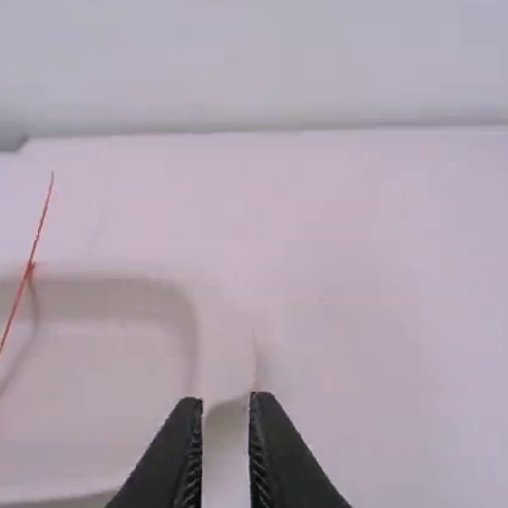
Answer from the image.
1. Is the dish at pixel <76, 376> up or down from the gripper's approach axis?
down
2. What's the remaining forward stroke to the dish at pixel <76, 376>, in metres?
0.156 metres
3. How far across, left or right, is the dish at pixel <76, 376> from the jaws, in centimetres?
left: 9.2 centimetres
